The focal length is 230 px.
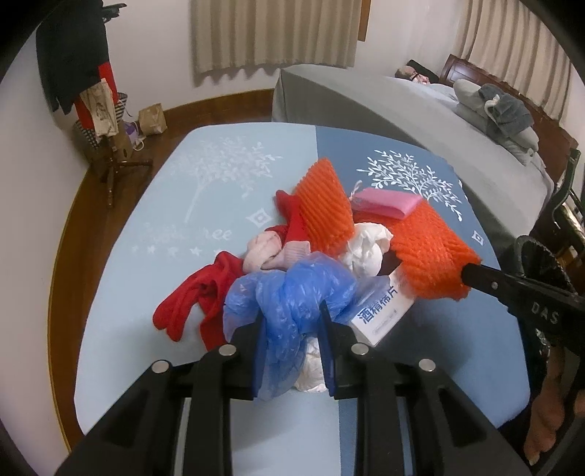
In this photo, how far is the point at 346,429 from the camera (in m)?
0.140

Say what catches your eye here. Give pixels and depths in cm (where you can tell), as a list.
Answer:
- blue tablecloth (205, 205): 27.6 cm
- red cloth (197, 297): 18.3 cm
- coat stand (91, 84)
- grey bed (402, 106): 81.5 cm
- crumpled blue plastic bag (293, 289): 11.0 cm

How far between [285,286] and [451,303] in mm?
222

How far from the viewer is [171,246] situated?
23.5 cm

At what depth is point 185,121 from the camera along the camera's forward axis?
1627 mm

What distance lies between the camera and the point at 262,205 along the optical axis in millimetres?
279

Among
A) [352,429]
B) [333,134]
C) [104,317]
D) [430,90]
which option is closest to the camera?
[352,429]

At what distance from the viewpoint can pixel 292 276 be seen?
4.56 inches

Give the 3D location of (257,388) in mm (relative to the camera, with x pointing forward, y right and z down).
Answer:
(68, -12, 49)

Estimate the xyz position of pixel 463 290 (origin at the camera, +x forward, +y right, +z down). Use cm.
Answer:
(14.6, 14.3, 3.4)

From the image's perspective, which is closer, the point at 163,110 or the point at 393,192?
the point at 393,192

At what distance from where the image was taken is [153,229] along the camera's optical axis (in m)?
0.247

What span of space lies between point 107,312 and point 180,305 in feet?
0.364

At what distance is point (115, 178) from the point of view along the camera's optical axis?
1.071m

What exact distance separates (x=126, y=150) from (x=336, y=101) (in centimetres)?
146.6

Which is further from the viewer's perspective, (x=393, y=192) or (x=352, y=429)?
(x=393, y=192)

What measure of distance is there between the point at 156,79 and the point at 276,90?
3.442 feet

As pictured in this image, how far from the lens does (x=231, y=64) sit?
135.1 centimetres
